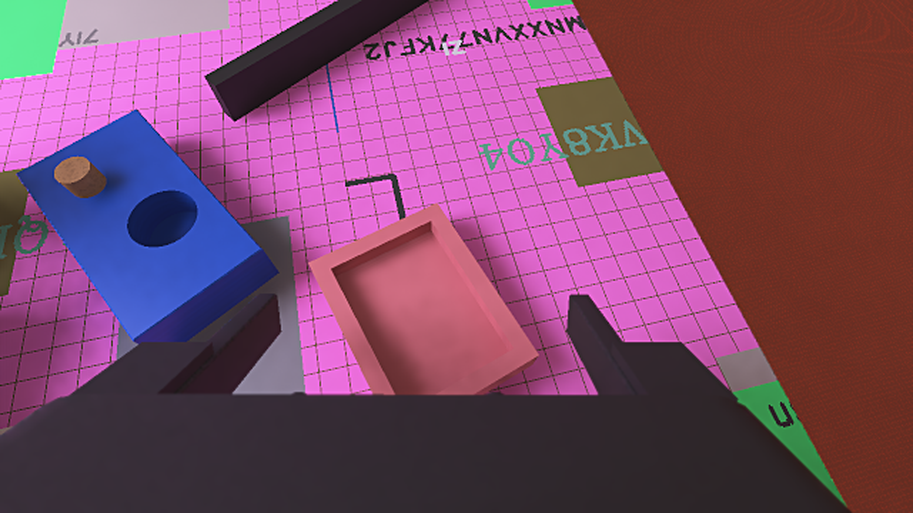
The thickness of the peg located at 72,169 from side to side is 1.3 cm.
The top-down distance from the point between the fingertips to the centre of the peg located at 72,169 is 15.1 cm.
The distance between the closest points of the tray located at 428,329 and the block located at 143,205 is 1.6 cm.
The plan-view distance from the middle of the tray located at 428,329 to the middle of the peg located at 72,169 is 14.4 cm.
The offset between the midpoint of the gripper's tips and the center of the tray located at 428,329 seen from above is 1.2 cm.
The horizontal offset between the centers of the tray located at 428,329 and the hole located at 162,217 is 10.7 cm.
